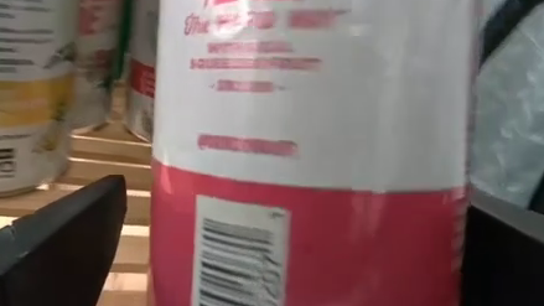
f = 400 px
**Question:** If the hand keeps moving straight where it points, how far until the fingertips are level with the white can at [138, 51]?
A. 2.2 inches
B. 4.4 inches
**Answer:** B.

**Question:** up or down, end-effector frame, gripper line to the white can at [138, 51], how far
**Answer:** up 0.8 inches

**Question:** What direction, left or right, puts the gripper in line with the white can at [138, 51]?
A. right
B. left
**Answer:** B.

